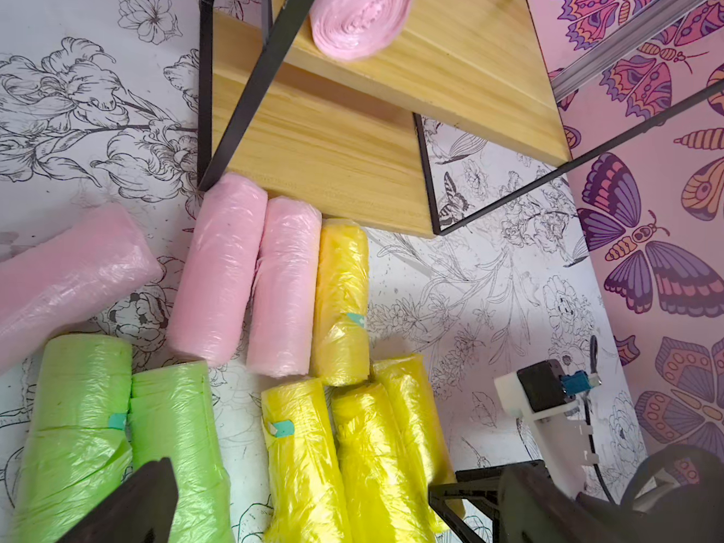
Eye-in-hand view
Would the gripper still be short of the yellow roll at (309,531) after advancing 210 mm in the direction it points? No.
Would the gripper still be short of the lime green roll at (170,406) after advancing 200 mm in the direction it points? No.
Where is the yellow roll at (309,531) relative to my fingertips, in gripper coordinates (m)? left by 0.022 / down by 0.177 / forward by 0.091
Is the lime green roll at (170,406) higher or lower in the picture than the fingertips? Higher.
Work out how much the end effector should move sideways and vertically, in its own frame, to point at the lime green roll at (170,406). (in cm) left by 10.6 / down by 8.4
